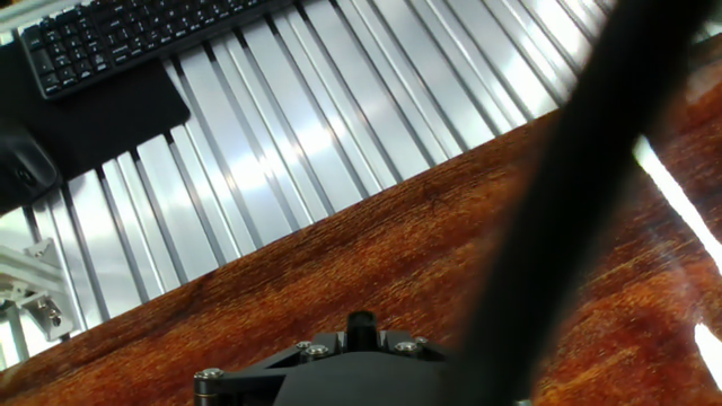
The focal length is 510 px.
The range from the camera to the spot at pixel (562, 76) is 0.578m.
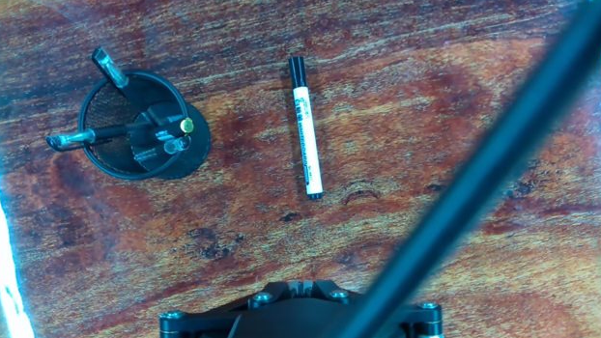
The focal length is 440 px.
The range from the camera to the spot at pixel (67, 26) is 0.470m.
